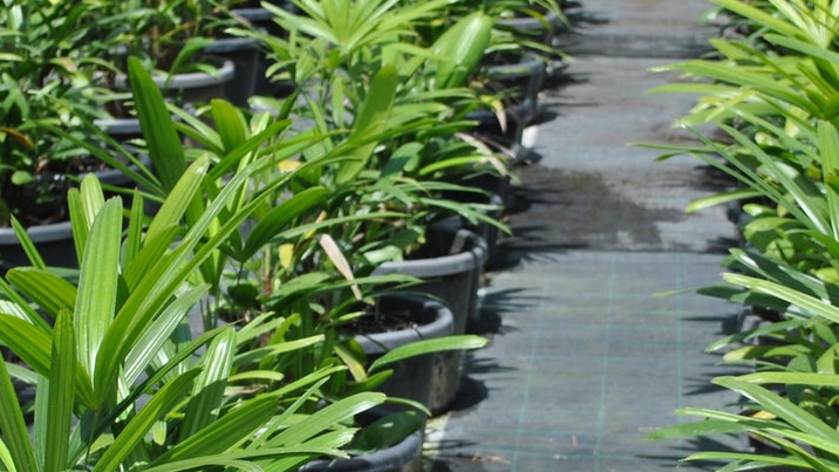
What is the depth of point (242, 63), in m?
7.000
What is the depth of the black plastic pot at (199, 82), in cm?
624.2
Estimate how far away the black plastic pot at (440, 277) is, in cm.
491.4
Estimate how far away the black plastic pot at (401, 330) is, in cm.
445.7
